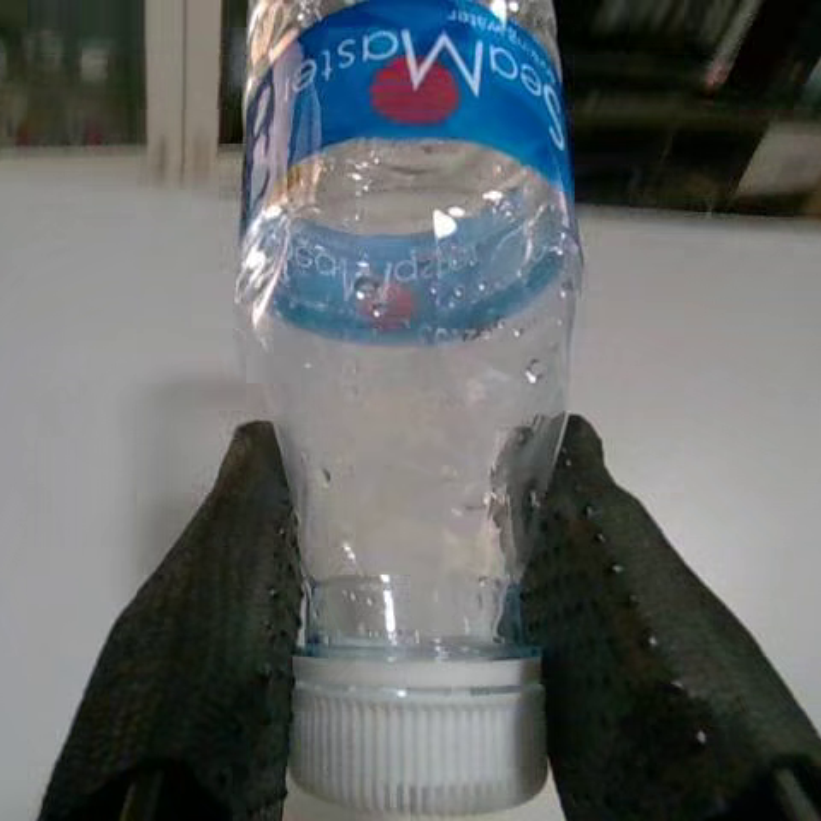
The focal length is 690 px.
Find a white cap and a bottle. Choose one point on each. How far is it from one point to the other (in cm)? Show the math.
White cap: at (395, 736), depth ≈ 6.7 cm
Bottle: at (411, 274), depth ≈ 9.0 cm
Gap across the image ≈ 4.9 cm
Depth gap = 9.0 − 6.7 = 2.3 cm
Total distance = √(gap across the image² + depth gap²) = √(4.9² + 2.3²) = 5.4 cm
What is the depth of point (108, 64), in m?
1.01
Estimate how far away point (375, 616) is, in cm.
7.5
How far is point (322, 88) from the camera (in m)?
0.10
